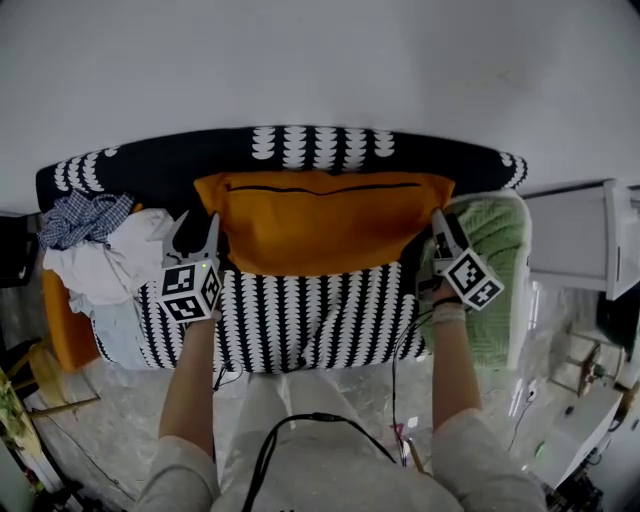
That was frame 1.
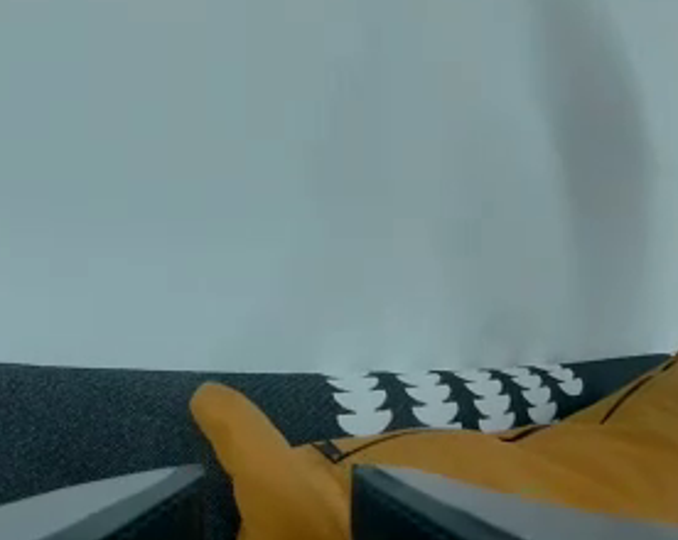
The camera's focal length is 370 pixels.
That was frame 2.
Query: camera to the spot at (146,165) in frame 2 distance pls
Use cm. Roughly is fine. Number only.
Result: 23
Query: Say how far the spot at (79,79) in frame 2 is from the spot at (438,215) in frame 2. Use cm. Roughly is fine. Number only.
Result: 30
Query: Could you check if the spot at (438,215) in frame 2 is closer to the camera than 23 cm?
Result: no
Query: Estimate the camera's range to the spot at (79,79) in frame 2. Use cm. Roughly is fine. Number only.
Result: 20
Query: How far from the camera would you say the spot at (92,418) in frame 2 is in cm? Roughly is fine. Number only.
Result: 18
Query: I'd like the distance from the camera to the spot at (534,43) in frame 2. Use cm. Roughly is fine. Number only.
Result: 34
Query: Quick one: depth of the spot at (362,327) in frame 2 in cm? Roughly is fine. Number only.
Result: 31
